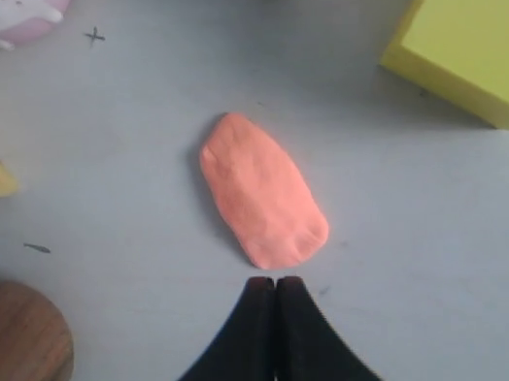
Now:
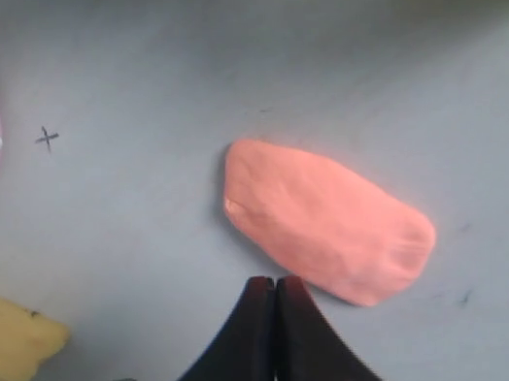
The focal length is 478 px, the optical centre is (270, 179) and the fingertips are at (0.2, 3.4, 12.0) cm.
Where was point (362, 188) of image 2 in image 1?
[300, 185]
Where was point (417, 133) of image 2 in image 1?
[347, 168]
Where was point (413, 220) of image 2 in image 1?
[320, 221]
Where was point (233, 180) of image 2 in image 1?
[219, 137]
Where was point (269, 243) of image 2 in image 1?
[221, 192]
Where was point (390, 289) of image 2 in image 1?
[283, 262]
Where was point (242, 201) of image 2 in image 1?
[218, 154]
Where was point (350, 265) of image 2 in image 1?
[267, 231]
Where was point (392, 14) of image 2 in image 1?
[368, 91]
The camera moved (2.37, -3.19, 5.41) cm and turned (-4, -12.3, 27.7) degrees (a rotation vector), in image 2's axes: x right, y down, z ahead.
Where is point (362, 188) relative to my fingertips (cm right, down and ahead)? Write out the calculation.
In image 1: (300, 185)
Lens distortion: small
With the camera's turn undone = (300, 185) rotated by (4, 12.3, -27.7) degrees = (393, 112)
Shift in y = 112 - 188 = -76 px
Pixels from centre = 112 - 179 = -67 px
Depth = (focal length * move down - pixels from centre * move ahead) / shift = (478 * (-3.19) - (-67) * 5.41) / (-76) = (-1524.82 - (-362.47)) / (-76) = -1162.35 / (-76) = 15.3 cm
Right of the camera = (x - centre x) * depth / focal length = (362 - 270) * 15.3 / 478 = 2.9 cm
Down from the camera = (y - centre y) * depth / focal length = (188 - 179) * 15.3 / 478 = 0.3 cm
Offset = (right, down, depth) - fingertips = (2.9, 0.3, 15.3) - (0.2, 3.4, 12.0) = (2.7, -3.1, 3.3) cm
Between the fingers? no
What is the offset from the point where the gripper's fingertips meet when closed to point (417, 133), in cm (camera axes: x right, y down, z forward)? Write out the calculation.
In image 1: (347, 168)
Lens distortion: small
With the camera's turn undone = (347, 168) rotated by (4, 12.3, -27.7) degrees = (431, 72)
Shift in y = 72 - 133 = -61 px
Pixels from centre = 72 - 179 = -107 px
Depth = (focal length * move down - pixels from centre * move ahead) / shift = (478 * (-3.19) - (-107) * 5.41) / (-61) = (-1524.82 - (-578.87)) / (-61) = -945.95 / (-61) = 15.5 cm
Right of the camera = (x - centre x) * depth / focal length = (417 - 270) * 15.5 / 478 = 4.8 cm
Down from the camera = (y - centre y) * depth / focal length = (133 - 179) * 15.5 / 478 = -1.5 cm
Offset = (right, down, depth) - fingertips = (4.8, -1.5, 15.5) - (0.2, 3.4, 12.0) = (4.6, -4.9, 3.5) cm
Between the fingers? no
